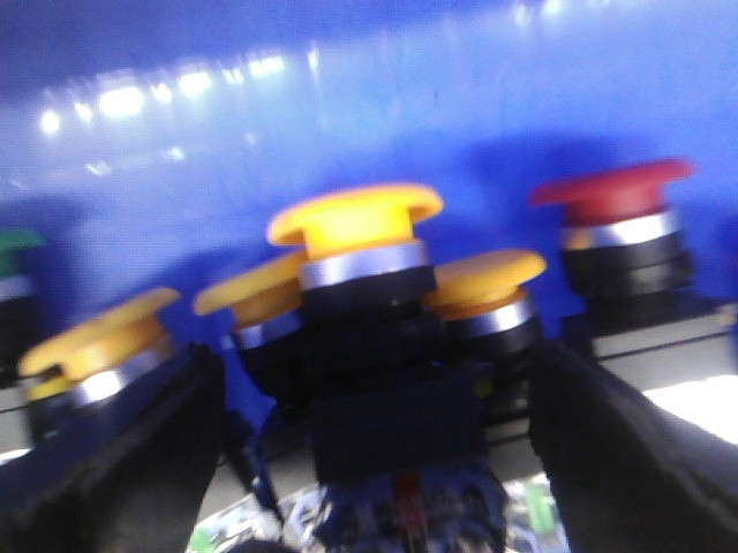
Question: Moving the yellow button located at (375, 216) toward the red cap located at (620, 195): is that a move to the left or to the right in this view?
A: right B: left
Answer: A

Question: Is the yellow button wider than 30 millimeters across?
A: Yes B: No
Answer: B

